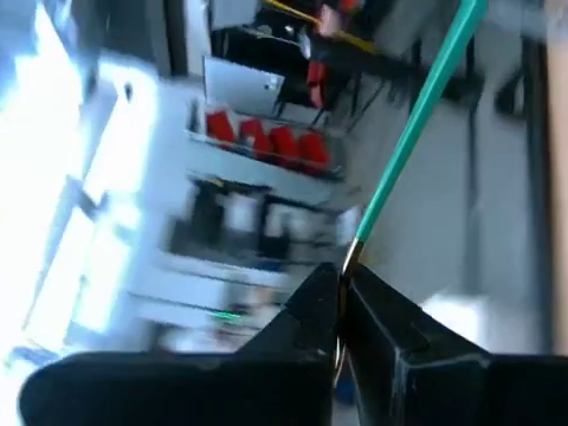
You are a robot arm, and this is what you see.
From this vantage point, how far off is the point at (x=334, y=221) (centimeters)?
around 398.5 centimeters
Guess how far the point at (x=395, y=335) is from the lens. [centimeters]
around 6.4 centimeters
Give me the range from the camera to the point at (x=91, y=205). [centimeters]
around 359.7 centimeters
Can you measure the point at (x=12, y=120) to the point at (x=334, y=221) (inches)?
around 116.0 inches
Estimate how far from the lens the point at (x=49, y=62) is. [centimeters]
around 330.9 centimeters
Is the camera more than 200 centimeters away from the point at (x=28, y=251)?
yes
